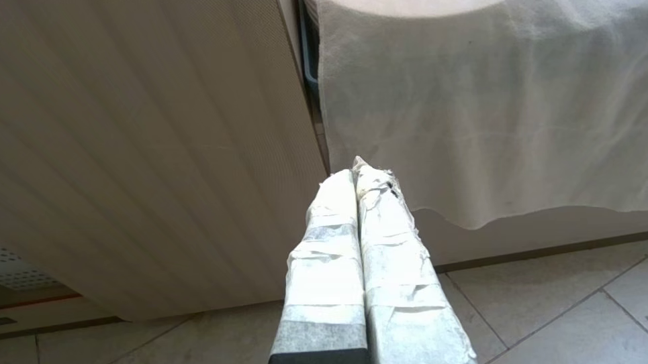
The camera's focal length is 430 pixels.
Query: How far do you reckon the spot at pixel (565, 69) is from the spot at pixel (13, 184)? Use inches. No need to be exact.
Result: approx 21 inches
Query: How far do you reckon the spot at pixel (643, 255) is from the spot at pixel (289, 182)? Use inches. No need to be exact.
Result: approx 24 inches
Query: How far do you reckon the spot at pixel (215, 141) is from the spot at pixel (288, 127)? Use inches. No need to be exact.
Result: approx 3 inches
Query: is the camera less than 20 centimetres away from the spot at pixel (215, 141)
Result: no
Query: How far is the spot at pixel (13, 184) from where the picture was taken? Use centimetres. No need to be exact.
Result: Its depth is about 43 centimetres.
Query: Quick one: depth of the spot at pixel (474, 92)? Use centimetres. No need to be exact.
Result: About 40 centimetres.
